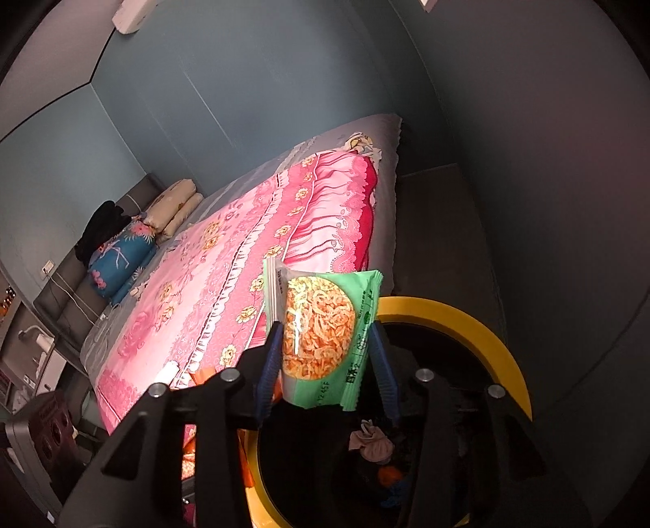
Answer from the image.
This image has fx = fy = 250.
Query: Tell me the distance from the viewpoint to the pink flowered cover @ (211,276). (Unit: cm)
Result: 69.5 cm, roughly.
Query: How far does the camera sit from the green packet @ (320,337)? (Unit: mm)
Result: About 112 mm from the camera.
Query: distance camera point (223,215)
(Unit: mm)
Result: The depth is 1062 mm.
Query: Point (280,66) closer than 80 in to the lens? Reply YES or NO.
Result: YES
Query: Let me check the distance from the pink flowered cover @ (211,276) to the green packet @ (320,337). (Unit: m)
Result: It comes to 0.676 m.
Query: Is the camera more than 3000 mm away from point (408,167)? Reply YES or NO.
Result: NO
